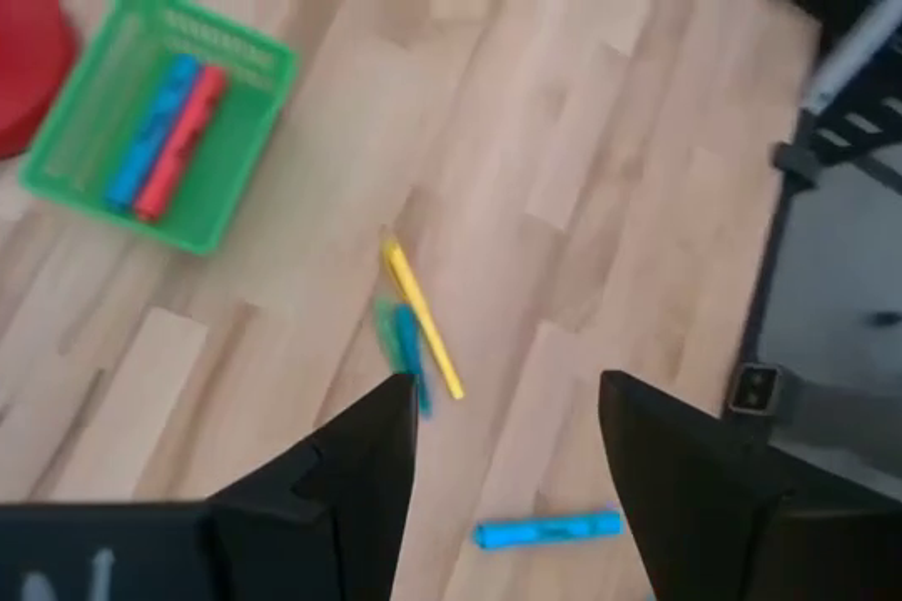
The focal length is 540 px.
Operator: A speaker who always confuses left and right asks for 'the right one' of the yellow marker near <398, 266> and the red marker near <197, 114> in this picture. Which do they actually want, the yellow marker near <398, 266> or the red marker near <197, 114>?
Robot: the red marker
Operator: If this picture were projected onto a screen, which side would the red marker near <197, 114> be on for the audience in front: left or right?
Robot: left
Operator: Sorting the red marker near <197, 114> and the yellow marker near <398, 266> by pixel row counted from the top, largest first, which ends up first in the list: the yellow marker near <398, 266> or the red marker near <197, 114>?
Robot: the yellow marker
